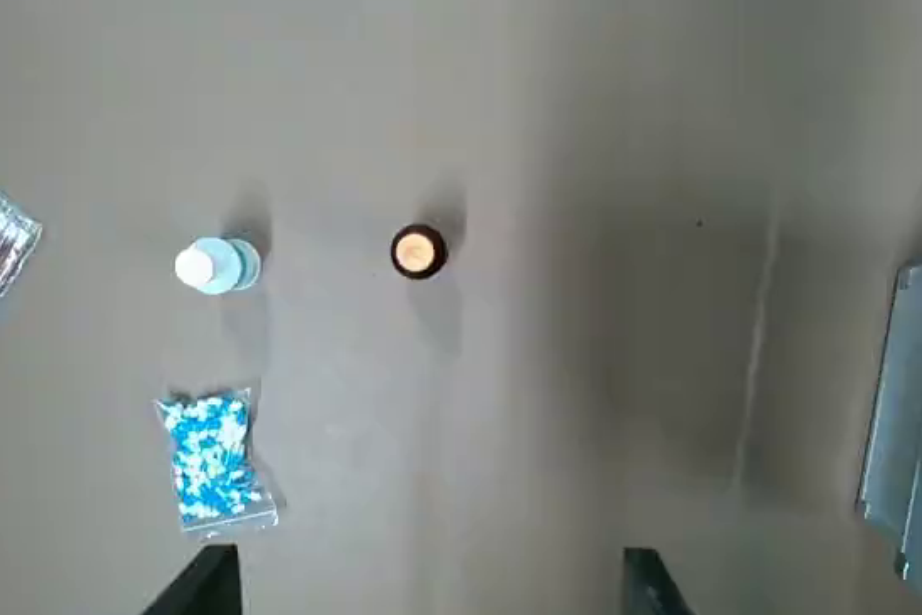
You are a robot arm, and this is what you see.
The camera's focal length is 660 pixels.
State the distance between the gripper fingertips and the small white bottle at pixel 214,265. In centimeters, please. Answer: 41.5 cm.
